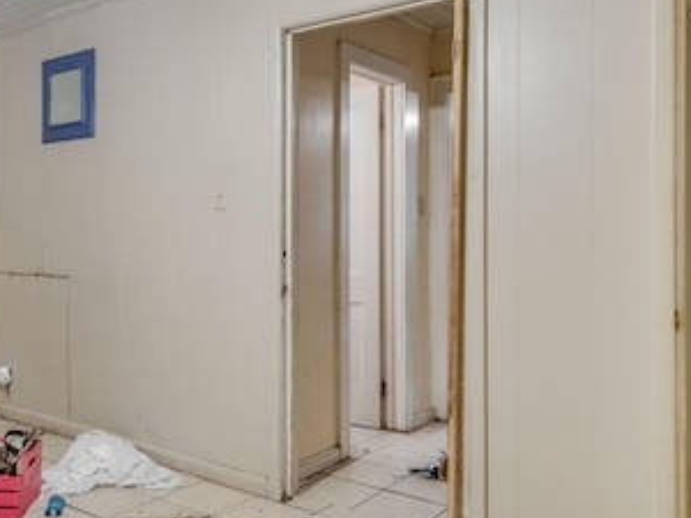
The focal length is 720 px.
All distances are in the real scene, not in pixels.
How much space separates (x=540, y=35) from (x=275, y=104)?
1154 millimetres

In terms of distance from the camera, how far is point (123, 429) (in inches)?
149

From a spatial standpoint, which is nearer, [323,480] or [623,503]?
[623,503]

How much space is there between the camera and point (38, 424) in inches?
165

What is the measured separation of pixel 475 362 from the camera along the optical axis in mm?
2775

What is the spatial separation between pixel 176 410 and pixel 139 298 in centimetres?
62

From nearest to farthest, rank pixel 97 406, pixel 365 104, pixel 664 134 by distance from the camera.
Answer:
1. pixel 664 134
2. pixel 97 406
3. pixel 365 104

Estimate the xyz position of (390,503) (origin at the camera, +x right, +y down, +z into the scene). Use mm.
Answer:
(182, 1105, 3373)

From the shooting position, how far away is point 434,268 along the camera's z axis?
4.82 m

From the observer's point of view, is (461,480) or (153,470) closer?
(461,480)

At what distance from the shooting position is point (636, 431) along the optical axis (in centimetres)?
251

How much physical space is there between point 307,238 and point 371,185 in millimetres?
1155

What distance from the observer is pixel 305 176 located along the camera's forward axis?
3.62 metres

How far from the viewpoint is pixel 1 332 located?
174 inches

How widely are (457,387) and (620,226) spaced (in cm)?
81

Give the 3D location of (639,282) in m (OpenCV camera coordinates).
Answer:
(0.91, 0.07, 2.49)

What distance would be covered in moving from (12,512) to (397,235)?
2699 mm

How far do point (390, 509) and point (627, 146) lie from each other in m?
1.82

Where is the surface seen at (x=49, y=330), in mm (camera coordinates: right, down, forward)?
(-1789, 433, 4127)

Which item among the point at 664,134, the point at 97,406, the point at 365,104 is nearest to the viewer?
the point at 664,134

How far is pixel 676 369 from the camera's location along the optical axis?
2.46 metres

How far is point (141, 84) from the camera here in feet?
12.0
